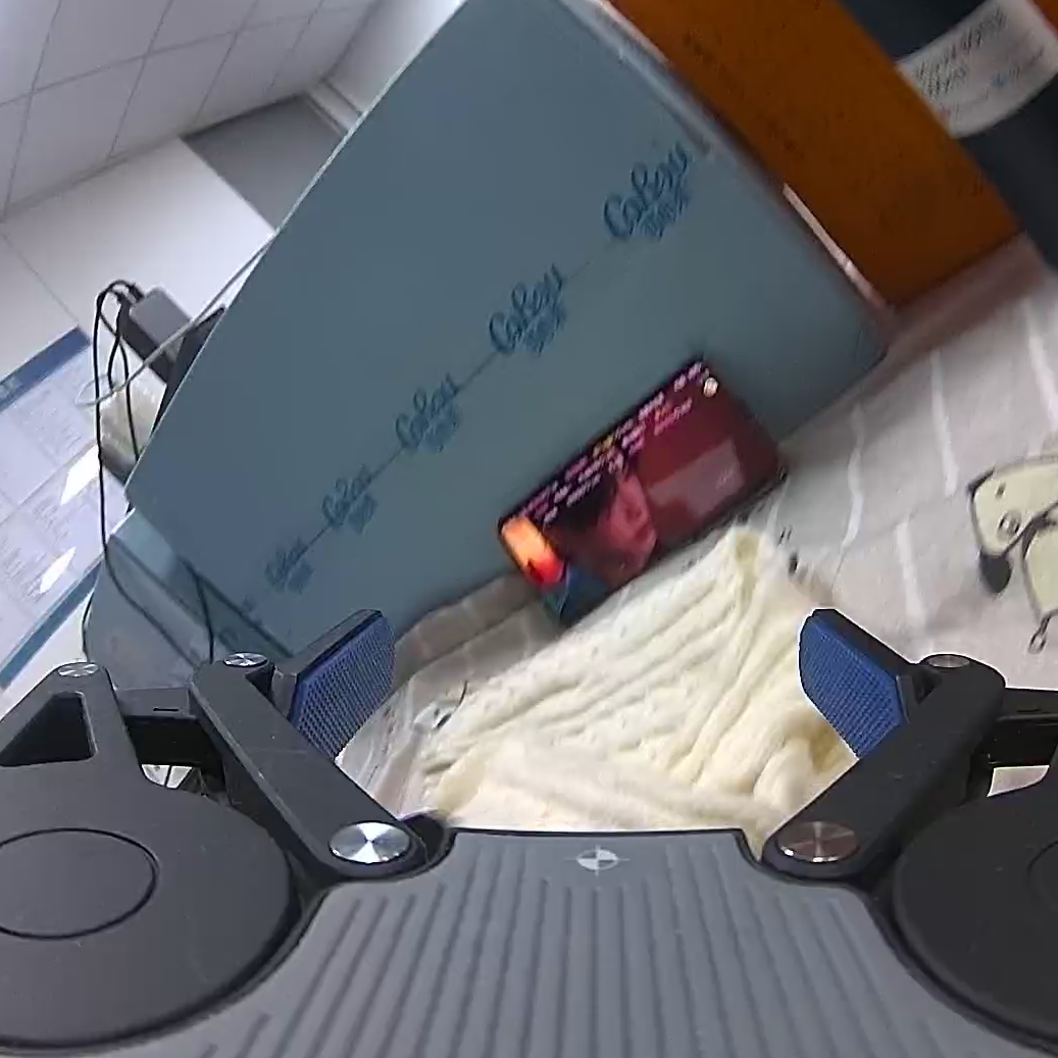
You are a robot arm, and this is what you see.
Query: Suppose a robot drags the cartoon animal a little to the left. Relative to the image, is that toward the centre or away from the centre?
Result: Toward the centre.
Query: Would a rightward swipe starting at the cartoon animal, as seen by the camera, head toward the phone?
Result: No.
